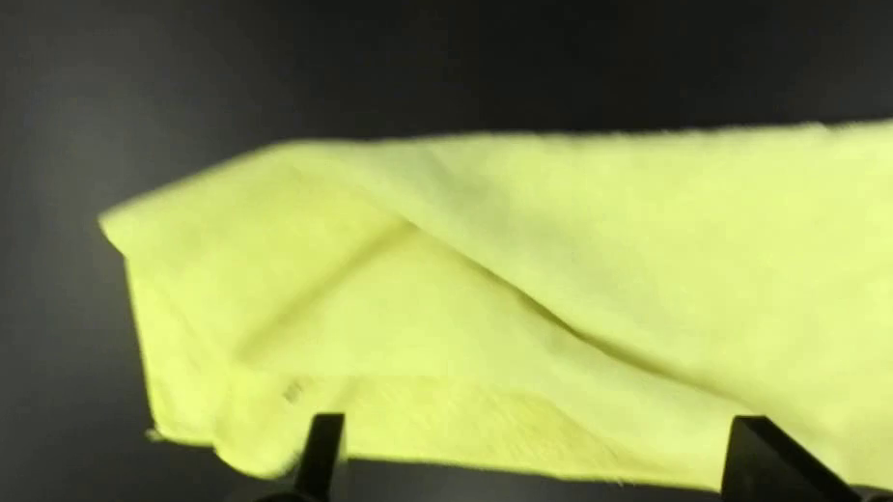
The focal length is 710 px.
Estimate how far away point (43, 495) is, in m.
0.42
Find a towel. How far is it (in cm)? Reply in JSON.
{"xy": [652, 250], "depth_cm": 29.5}
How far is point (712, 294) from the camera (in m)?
0.29
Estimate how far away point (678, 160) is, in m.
0.28
